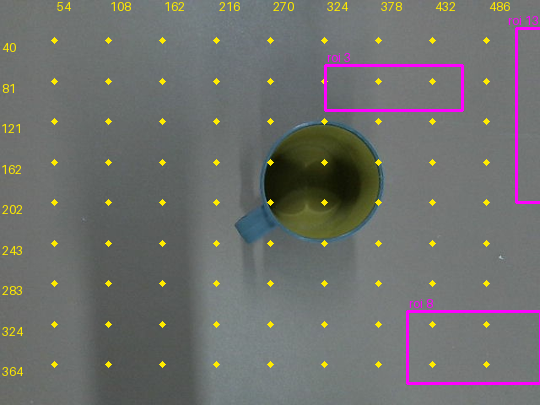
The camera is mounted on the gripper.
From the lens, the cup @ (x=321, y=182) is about 35.8 centimeters away.
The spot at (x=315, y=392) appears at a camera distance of 36.0 centimeters.
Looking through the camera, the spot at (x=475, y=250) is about 36.5 centimeters away.
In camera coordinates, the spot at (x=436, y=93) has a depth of 36.2 centimeters.
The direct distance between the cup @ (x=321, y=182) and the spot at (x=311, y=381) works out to 18.4 centimeters.
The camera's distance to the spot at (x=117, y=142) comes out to 35.2 centimeters.
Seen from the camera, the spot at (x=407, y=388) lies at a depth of 36.4 centimeters.
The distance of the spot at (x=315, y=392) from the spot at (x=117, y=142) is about 29.2 centimeters.
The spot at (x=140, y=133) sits 35.3 centimeters from the camera.
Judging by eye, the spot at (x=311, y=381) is 36.0 centimeters from the camera.
